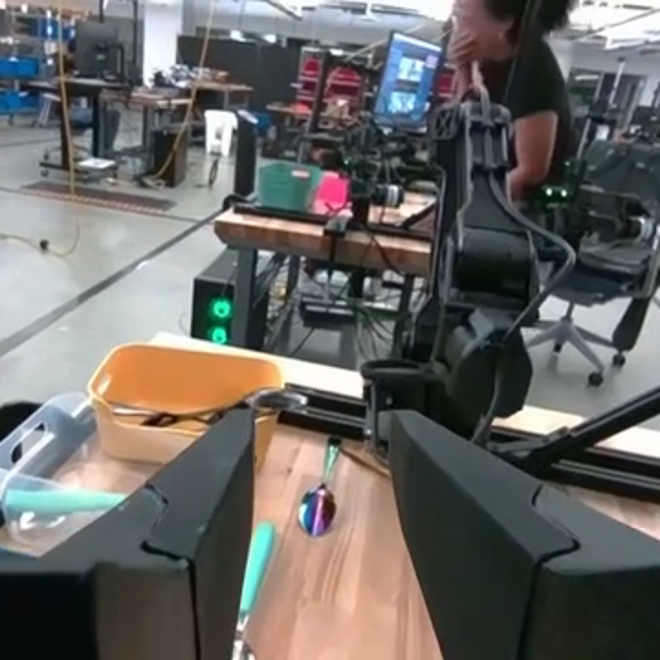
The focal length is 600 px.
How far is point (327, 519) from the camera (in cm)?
58.8
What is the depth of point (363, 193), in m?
1.845
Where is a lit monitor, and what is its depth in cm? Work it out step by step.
Location: (406, 77)
Edge pixels: (382, 76), (431, 87)
Size in the image = √((431 - 382)² + (87 - 76)²) = 50 px
Actual size ≈ 23.5 cm
Distance = focal length · actual size / size in the image = 600 · 23.5 / 50 = 282.0 cm
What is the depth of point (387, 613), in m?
0.493
